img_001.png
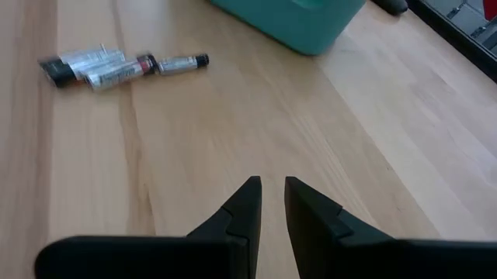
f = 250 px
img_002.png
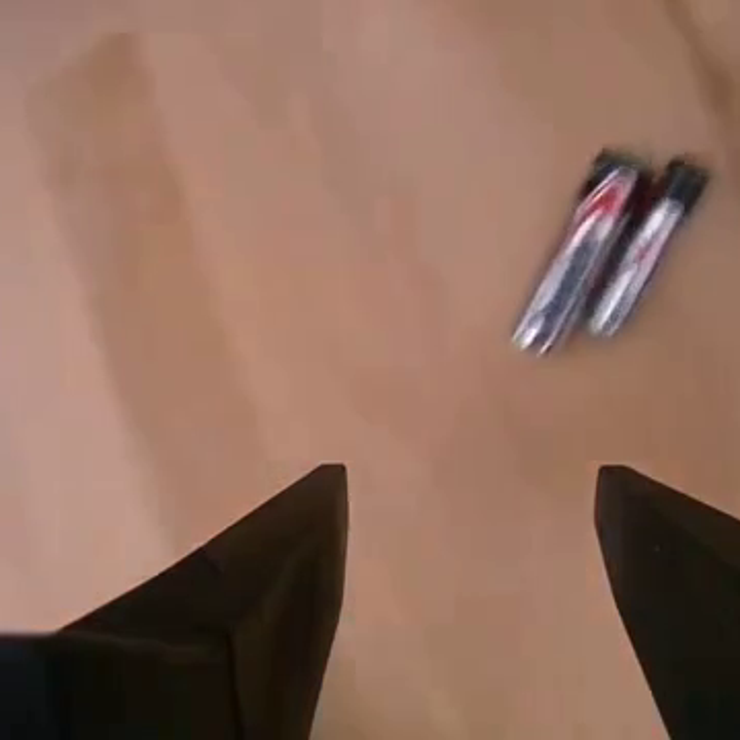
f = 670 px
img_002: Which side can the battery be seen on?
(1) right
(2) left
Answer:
(1)
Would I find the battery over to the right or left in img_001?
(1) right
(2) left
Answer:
(2)
